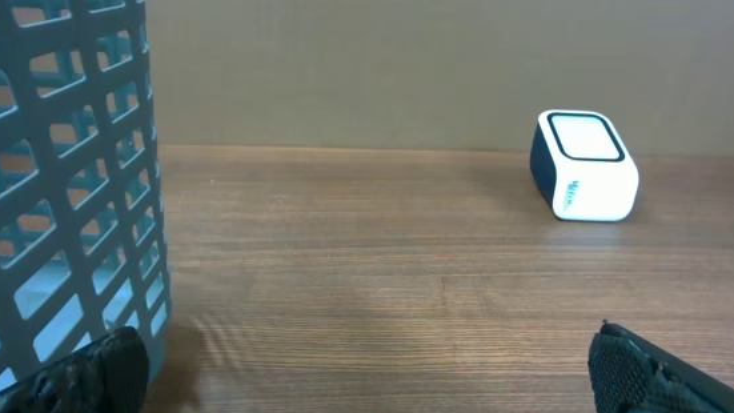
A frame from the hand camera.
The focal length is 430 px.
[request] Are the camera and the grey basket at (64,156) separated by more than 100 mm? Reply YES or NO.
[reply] YES
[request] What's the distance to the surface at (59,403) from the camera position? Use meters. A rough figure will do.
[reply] 0.07 m
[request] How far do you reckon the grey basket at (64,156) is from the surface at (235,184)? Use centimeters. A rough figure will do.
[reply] 36 cm
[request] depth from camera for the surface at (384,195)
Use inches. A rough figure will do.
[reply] 20 in
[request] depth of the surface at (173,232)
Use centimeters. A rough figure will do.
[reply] 43 cm
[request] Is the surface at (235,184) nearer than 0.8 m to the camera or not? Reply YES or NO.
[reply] YES
